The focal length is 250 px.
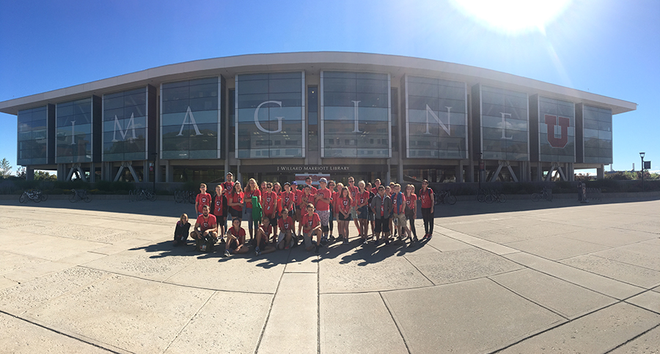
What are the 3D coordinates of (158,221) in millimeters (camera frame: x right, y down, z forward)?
(-7064, 1845, 10289)

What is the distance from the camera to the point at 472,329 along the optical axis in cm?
289

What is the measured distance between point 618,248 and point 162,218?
15.2 meters

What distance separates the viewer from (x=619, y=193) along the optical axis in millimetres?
22203

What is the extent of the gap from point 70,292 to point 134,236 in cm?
419

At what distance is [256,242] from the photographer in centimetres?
613

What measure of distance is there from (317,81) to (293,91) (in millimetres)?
3138

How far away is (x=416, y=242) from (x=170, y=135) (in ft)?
93.5

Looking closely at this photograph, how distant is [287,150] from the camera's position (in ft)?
81.9

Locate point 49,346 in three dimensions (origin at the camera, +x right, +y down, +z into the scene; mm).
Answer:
(-2851, 1722, 2535)

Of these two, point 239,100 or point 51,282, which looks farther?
point 239,100

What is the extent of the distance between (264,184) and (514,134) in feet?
108

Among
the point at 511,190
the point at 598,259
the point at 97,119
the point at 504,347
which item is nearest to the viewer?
the point at 504,347

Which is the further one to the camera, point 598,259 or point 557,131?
point 557,131

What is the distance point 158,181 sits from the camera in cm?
2862

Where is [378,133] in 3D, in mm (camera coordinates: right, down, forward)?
(4952, -4394, 25328)

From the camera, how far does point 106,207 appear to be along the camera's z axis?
601 inches

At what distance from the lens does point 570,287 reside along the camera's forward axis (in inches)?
155

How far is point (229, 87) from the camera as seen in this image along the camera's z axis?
2745cm

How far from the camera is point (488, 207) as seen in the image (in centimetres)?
1524

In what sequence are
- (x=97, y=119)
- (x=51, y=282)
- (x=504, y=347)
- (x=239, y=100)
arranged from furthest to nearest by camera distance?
(x=97, y=119) > (x=239, y=100) > (x=51, y=282) > (x=504, y=347)

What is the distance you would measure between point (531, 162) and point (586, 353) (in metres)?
38.4

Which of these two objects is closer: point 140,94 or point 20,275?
point 20,275
